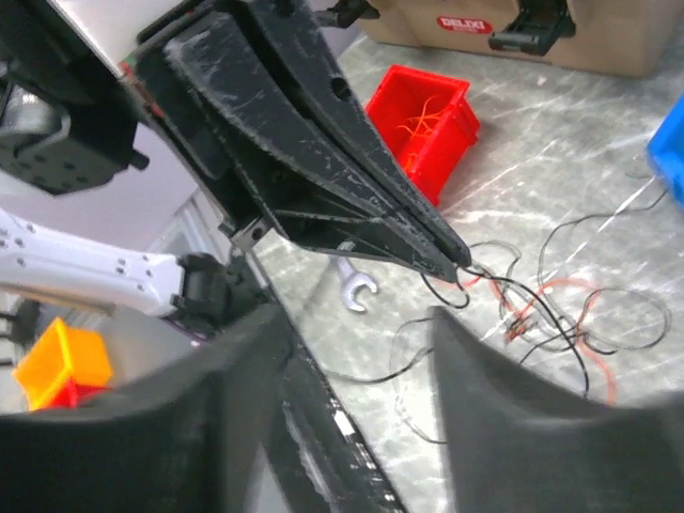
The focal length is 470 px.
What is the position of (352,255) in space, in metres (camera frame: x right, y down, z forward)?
(0.005, 0.000, 0.201)

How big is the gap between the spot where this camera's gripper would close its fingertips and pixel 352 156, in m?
0.059

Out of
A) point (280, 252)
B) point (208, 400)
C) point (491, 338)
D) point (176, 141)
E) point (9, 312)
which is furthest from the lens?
point (9, 312)

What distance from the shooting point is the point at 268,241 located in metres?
0.716

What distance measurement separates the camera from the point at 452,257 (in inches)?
6.92

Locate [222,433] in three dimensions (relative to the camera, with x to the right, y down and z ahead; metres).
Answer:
(-0.022, 0.032, 0.086)

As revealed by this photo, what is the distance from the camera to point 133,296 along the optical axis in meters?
0.516

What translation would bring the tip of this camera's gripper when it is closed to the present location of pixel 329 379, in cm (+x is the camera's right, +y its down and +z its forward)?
(-1.8, 13.3, 42.3)

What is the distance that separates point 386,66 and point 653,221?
0.437 m

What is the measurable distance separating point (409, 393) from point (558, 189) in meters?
0.274

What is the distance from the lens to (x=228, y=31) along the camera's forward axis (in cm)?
14.6

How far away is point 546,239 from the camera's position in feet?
1.560

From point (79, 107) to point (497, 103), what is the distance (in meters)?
0.470

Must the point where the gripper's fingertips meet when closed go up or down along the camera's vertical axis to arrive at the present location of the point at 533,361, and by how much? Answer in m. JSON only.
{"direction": "down", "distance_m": 0.086}

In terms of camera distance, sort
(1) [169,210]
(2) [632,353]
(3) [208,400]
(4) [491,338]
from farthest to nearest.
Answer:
(1) [169,210] → (4) [491,338] → (2) [632,353] → (3) [208,400]

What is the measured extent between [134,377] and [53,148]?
62.1cm

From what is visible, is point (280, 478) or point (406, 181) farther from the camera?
point (280, 478)

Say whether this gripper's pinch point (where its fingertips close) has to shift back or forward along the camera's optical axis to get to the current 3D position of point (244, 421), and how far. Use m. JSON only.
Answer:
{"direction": "back", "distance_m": 0.050}

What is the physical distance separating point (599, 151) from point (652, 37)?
11.3cm

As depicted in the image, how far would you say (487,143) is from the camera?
1.812 ft

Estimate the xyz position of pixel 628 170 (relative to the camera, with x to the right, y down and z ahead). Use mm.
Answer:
(291, -87, 449)

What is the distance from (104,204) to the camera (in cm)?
78.1

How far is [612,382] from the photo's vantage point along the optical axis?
15.77 inches

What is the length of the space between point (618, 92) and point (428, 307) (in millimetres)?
313

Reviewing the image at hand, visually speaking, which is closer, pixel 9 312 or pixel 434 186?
pixel 434 186

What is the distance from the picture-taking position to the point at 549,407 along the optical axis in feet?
0.215
